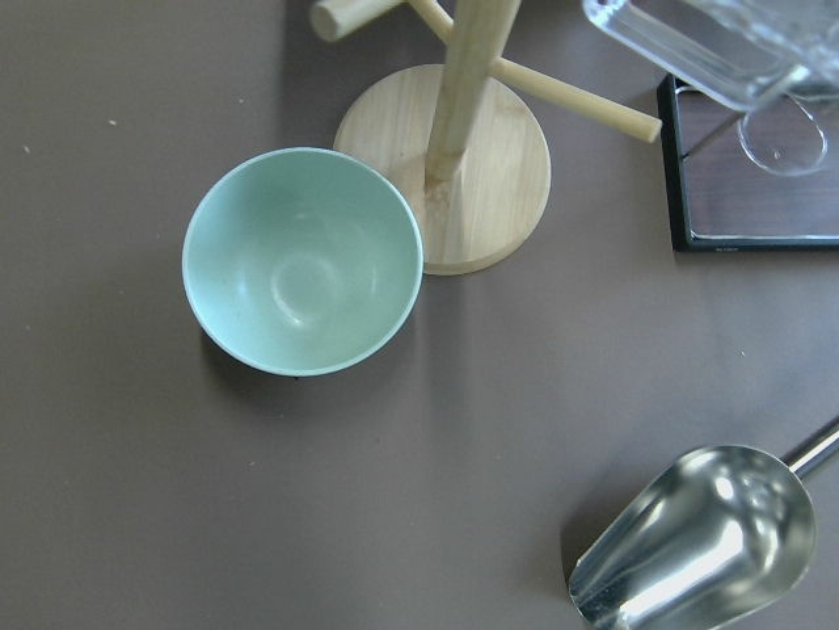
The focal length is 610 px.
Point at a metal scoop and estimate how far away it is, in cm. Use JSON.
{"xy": [715, 541], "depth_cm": 36.3}
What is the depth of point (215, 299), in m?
0.35
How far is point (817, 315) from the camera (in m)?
0.42
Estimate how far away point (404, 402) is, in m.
0.39
